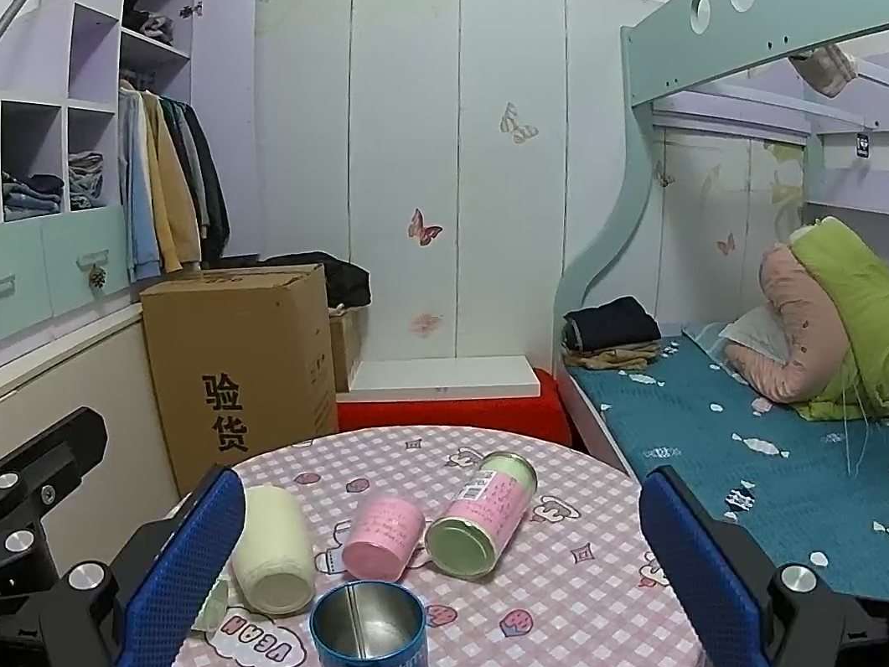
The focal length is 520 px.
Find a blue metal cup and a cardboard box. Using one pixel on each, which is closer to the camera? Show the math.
Blue metal cup: pixel (365, 628), depth ≈ 26.4 cm
Cardboard box: pixel (347, 323), depth ≈ 170.2 cm
Compare the depths: 26.4 < 170.2
Answer: blue metal cup
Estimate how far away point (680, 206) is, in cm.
182.9
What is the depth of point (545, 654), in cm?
33.9
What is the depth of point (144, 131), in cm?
125.0
